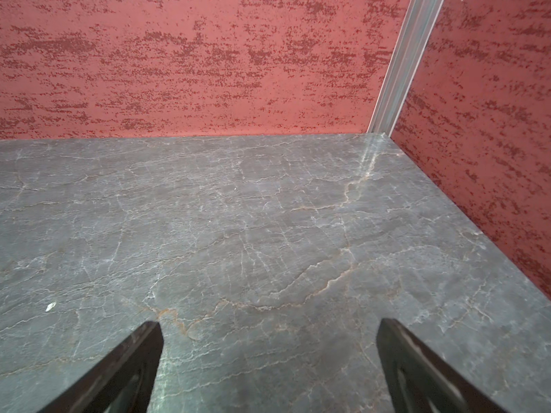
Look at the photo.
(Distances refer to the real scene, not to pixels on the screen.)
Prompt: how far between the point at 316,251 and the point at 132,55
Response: 382 mm

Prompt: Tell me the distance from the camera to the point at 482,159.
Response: 305 mm

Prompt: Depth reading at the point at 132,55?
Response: 344 mm

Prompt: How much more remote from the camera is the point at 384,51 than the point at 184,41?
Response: 70 mm

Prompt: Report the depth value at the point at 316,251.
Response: 251 mm

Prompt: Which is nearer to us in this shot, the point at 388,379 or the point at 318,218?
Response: the point at 388,379

